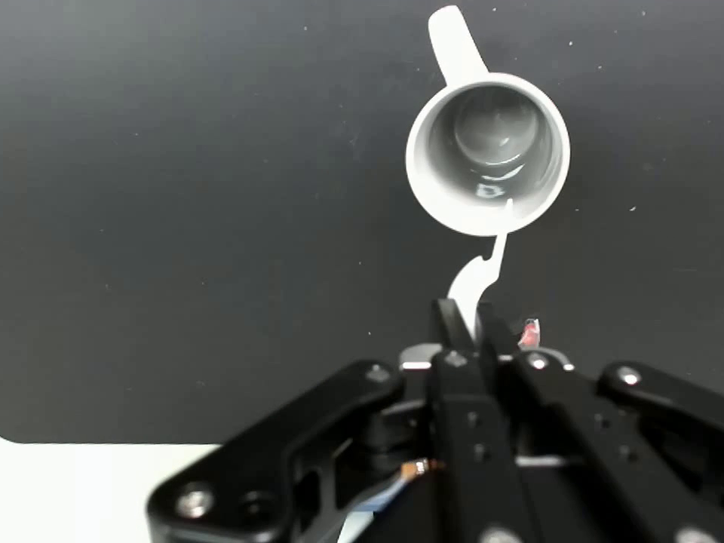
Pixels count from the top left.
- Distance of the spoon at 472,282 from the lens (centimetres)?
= 18.0
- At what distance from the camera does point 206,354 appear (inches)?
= 22.7
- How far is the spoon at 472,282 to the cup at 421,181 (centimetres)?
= 14.6
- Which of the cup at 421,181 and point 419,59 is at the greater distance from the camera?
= point 419,59
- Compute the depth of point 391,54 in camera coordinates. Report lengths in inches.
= 16.2
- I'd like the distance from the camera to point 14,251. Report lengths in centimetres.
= 58.6
